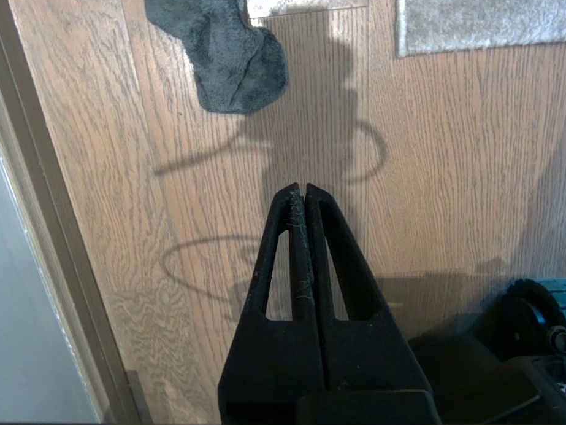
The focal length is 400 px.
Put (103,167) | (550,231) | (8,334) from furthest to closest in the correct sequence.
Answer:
(550,231) > (103,167) > (8,334)

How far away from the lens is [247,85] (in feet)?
1.41

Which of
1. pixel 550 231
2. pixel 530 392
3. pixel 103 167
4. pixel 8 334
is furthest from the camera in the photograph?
pixel 550 231

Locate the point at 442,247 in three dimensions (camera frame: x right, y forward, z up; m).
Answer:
(0.210, 0.534, -0.046)

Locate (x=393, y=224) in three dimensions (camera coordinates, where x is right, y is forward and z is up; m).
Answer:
(0.142, 0.519, -0.016)

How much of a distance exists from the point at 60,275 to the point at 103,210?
93 millimetres

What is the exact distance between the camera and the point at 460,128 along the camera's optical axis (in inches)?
18.57

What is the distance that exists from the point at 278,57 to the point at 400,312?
1.248 feet

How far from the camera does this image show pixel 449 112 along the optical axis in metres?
0.46

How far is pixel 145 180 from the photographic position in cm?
48.7

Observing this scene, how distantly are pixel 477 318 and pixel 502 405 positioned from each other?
23.9cm

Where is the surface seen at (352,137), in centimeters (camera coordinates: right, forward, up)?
(8.1, 47.4, 8.7)

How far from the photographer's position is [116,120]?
0.46m

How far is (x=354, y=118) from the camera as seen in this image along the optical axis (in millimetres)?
465

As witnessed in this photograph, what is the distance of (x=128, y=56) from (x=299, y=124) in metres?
0.20

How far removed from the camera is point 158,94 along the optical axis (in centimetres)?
44.8

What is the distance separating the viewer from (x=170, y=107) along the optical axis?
1.490ft

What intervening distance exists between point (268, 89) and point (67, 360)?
41.5cm

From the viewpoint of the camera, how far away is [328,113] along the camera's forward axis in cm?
46.2

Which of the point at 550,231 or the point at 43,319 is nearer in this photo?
the point at 43,319

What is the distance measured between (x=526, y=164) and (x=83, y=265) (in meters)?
0.57

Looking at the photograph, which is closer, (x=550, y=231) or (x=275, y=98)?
(x=275, y=98)
